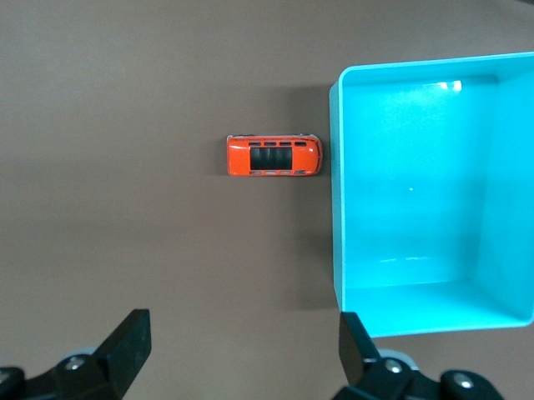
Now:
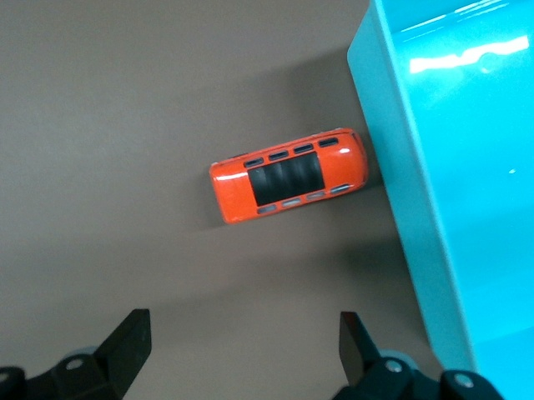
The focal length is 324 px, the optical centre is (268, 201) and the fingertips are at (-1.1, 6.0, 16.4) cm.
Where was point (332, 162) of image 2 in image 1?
[299, 156]
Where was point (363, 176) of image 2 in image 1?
[316, 168]
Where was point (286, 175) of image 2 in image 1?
[271, 156]
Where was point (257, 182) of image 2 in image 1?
[253, 156]
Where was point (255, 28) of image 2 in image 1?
[277, 57]
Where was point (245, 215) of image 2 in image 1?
[241, 173]
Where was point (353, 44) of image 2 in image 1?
[333, 86]
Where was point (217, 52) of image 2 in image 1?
[250, 65]
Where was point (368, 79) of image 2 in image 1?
[332, 114]
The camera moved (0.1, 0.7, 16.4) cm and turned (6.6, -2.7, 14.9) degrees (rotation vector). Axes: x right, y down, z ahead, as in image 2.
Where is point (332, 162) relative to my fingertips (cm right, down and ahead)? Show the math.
Same point in image 1: (299, 156)
Lens distortion: small
Corrected for the turn = (299, 156) rotated by (-6.6, 2.7, -14.9) degrees = (306, 185)
Shift in x = 306 - 332 = -26 px
Pixels from centre = 306 - 268 = 38 px
Depth = (focal length · move right - pixels from centre · move ahead) / shift = (324 · 0.1 - 38 · 16.4) / (-26) = (32.4 - 623.2) / (-26) = -590.8 / (-26) = 22.7 cm
Right of the camera = (x - centre x) · depth / focal length = (332 - 268) · 22.7 / 324 = 4.5 cm
Down from the camera = (y - centre y) · depth / focal length = (162 - 201) · 22.7 / 324 = -2.7 cm
Offset = (right, down, depth) - fingertips = (4.5, -2.7, 22.7) - (-1.1, 6.0, 16.4) = (5.6, -8.7, 6.3) cm
Would the fingertips close on that exact spot? no
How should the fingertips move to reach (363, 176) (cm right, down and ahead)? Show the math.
Same point in image 1: (316, 168)
Lens distortion: small
Corrected for the turn = (316, 168) rotated by (-6.6, 2.7, -14.9) degrees = (326, 192)
Shift in x = 326 - 363 = -37 px
Pixels from centre = 326 - 268 = 58 px
Depth = (focal length · move right - pixels from centre · move ahead) / shift = (324 · 0.1 - 58 · 16.4) / (-37) = (32.4 - 951.2) / (-37) = -918.8 / (-37) = 24.8 cm
Right of the camera = (x - centre x) · depth / focal length = (363 - 268) · 24.8 / 324 = 7.3 cm
Down from the camera = (y - centre y) · depth / focal length = (176 - 201) · 24.8 / 324 = -1.9 cm
Offset = (right, down, depth) - fingertips = (7.3, -1.9, 24.8) - (-1.1, 6.0, 16.4) = (8.4, -7.9, 8.4) cm
Would the fingertips close on that exact spot? no
